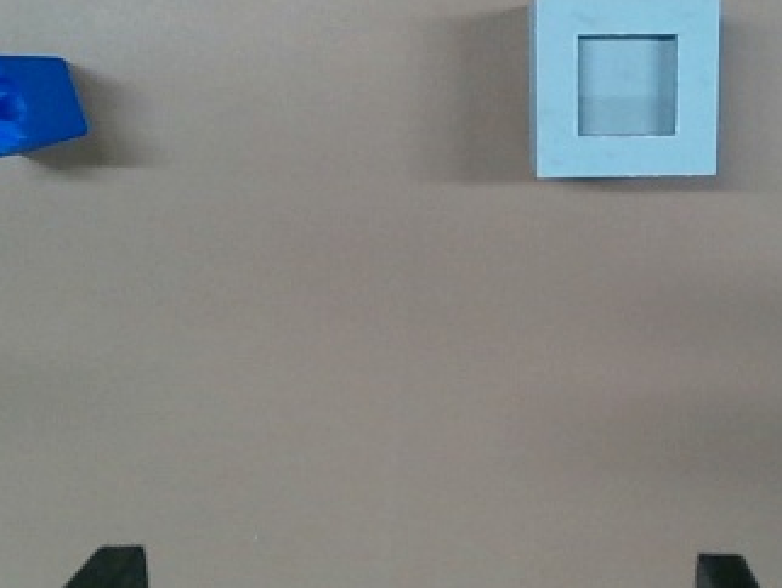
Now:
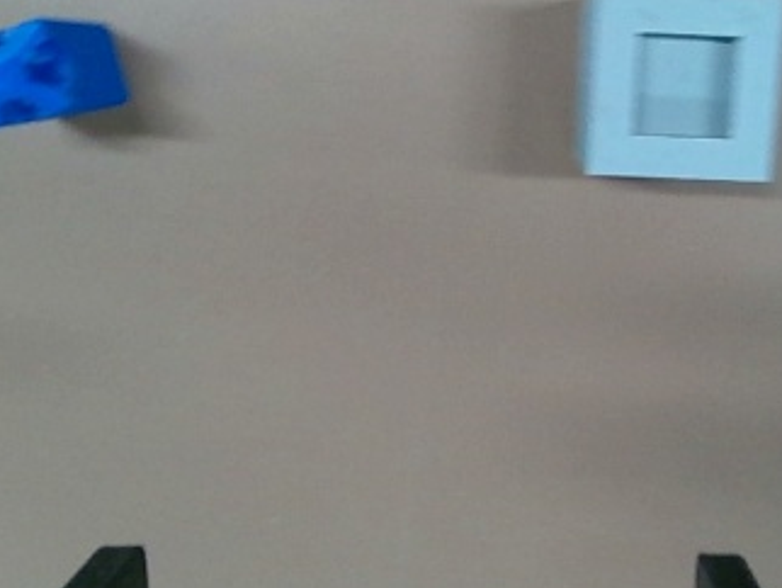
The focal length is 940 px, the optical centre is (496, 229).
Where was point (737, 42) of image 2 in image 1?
[676, 39]
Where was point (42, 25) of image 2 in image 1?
out of view
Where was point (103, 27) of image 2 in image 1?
[58, 61]
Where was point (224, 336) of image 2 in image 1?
[196, 357]
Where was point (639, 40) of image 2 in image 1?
[580, 42]
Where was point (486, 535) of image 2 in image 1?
[468, 539]
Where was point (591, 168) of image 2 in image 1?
[541, 171]
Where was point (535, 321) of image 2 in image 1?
[502, 325]
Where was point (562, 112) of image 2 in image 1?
[514, 118]
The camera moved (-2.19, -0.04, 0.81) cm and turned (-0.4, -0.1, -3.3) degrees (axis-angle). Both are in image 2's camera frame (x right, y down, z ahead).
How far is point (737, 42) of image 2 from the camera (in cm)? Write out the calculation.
Same point in image 1: (676, 39)
Lens distortion: small
Corrected for the turn = (676, 39) rotated by (0.4, 0.1, 3.3) degrees = (689, 43)
Disparity in x = 689 − 737 = -48 px
Pixels from centre = 689 − 496 = 193 px
Depth = (focal length × move right − pixels from centre × move ahead) / disparity = (940 × (-2.19) − 193 × 0.81) / (-48) = (-2058.6 − 156.33) / (-48) = -2214.93 / (-48) = 46.1 cm
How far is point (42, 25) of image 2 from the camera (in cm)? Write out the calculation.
Same point in image 1: out of view, so can't triangulate
Depth ≈ 44.3 cm
